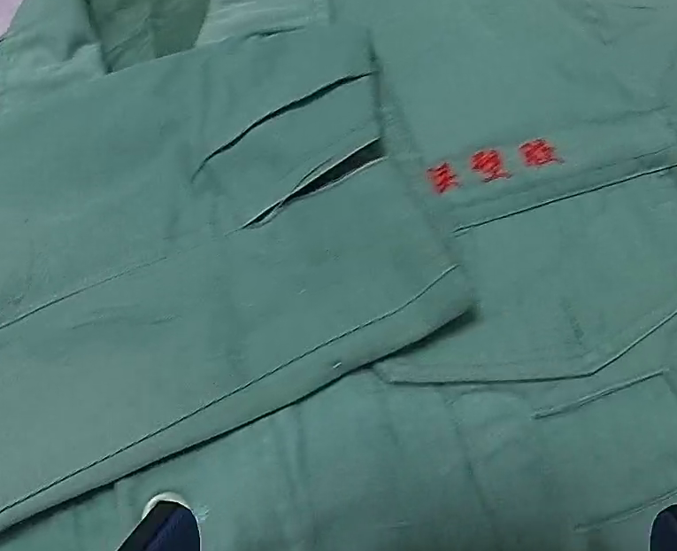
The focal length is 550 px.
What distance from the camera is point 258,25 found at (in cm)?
23.3

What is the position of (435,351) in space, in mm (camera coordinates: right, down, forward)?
(32, 25, 178)

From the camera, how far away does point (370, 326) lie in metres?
0.18

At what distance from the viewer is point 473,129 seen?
20.8 centimetres

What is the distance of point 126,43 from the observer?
23.5 cm

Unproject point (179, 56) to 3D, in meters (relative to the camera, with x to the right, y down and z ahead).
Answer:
(-0.074, -0.100, 0.227)

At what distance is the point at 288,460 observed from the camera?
0.17 meters

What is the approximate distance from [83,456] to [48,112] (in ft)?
0.49

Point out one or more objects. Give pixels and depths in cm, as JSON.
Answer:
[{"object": "green button-up shirt", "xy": [506, 293], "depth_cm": 18.3}]

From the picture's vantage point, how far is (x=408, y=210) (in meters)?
0.20

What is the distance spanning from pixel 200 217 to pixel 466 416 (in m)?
0.12

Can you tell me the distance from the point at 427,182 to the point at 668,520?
0.15m

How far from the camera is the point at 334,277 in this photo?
7.46 inches

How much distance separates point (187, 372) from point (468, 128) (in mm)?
140

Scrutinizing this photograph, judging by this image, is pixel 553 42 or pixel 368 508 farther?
pixel 553 42

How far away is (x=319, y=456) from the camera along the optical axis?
0.545 feet

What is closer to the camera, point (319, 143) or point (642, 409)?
point (642, 409)
